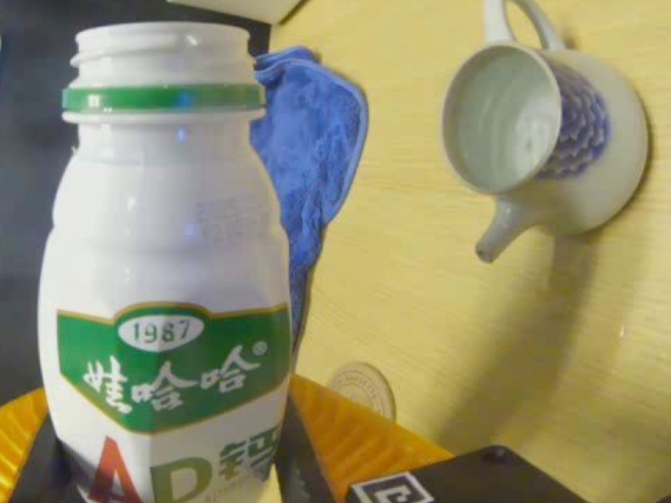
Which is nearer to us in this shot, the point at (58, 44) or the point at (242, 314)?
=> Closer: the point at (242, 314)
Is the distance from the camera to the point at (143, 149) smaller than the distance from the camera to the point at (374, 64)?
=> yes
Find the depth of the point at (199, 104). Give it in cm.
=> Estimated at 7.2 centimetres.
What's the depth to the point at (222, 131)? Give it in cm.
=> Depth: 7.9 centimetres.
